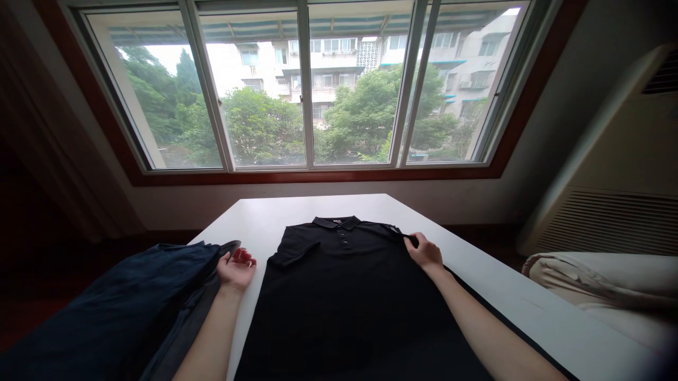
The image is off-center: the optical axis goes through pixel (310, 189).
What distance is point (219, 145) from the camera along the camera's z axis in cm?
137.2

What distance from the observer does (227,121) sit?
20.611 feet

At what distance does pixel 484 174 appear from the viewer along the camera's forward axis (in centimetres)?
154.6

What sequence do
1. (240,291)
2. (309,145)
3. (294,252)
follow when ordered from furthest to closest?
(309,145), (294,252), (240,291)

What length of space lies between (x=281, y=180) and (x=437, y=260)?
1.318 m

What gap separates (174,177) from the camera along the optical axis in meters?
1.571

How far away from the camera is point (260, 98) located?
626.6cm

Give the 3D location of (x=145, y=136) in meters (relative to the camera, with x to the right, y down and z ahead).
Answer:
(-1.498, -0.641, 1.502)

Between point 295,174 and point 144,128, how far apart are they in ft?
4.890

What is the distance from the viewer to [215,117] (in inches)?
49.94

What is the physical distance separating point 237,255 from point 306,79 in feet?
4.664

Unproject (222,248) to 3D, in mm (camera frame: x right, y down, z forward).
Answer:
(-258, 235, 491)

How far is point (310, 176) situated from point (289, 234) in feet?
3.180

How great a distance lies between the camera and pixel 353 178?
1538 millimetres

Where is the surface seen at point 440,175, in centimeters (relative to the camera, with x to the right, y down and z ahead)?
(124.3, -18.1, 156.6)

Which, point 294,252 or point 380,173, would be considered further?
point 380,173

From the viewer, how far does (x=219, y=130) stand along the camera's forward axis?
4.215 feet

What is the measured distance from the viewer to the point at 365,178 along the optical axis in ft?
5.072

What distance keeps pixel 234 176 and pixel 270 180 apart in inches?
12.10

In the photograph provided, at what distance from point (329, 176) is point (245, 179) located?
0.762 m

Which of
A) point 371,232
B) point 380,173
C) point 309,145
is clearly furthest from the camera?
point 380,173

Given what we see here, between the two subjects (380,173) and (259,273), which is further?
(380,173)

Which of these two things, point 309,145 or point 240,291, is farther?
point 309,145
